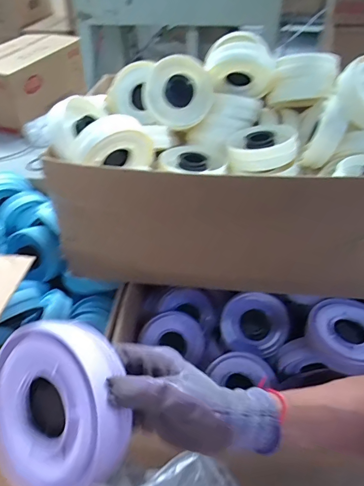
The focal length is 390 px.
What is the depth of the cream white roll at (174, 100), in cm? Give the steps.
Opposite edges: (178, 54), (178, 131)
Real span ≈ 15.4 cm
Span in pixels = 131 - 54 = 77 px
Depth = focal length × real span / span in pixels = 390 × 15.4 / 77 = 78.0 cm
